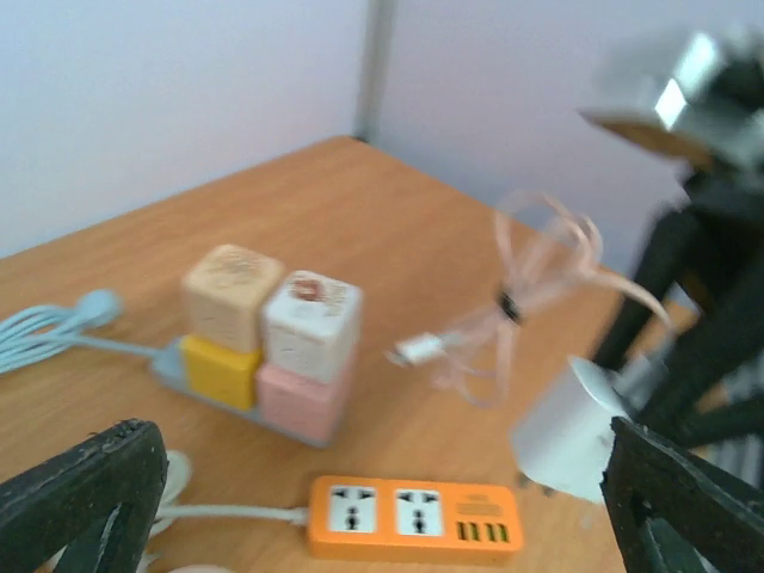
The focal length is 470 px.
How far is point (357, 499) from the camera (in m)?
0.346
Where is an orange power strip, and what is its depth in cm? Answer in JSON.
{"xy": [364, 519], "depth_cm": 33.6}
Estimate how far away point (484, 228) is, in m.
0.706
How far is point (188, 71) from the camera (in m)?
0.579
